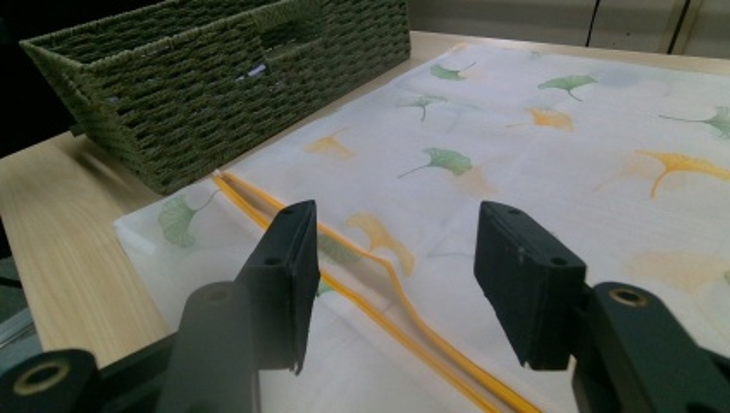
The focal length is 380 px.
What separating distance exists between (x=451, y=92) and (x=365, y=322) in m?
0.306

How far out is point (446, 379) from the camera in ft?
0.573

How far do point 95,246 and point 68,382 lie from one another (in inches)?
12.21

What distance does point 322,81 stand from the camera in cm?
42.8

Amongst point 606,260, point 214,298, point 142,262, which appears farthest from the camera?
point 142,262

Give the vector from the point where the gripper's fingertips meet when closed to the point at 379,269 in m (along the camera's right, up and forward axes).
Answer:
(0.001, -0.033, 0.124)

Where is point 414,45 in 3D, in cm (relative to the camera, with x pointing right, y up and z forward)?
(7.5, 24.2, 56.2)

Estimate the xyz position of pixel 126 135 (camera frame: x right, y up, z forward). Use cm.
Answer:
(-19.7, 5.9, 30.7)

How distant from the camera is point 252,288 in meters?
0.070

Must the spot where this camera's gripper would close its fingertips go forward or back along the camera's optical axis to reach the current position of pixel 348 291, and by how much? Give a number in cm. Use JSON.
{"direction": "forward", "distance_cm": 11.4}

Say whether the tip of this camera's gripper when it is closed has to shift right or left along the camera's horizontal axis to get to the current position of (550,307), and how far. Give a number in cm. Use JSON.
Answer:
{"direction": "right", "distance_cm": 2.6}

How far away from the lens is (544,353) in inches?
2.88

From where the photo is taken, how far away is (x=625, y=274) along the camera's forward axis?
0.671 ft

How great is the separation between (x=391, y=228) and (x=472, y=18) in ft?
4.684

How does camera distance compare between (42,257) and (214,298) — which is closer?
(214,298)

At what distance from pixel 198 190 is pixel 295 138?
0.109m

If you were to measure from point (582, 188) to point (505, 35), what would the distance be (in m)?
1.330

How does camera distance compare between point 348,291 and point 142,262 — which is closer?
point 348,291

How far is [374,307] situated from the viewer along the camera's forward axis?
0.215 m

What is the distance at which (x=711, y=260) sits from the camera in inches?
7.96

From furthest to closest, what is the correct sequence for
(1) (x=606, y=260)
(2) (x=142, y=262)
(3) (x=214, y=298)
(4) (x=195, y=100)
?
(4) (x=195, y=100) > (2) (x=142, y=262) > (1) (x=606, y=260) > (3) (x=214, y=298)

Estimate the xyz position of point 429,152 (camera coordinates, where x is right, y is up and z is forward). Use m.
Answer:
(0.058, 0.048, 0.333)

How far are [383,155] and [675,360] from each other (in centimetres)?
29.7

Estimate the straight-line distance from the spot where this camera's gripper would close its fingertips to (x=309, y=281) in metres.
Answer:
0.036

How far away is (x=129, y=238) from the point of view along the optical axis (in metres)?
0.295

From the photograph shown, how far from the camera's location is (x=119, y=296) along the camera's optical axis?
0.843 ft

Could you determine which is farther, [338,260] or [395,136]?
[395,136]
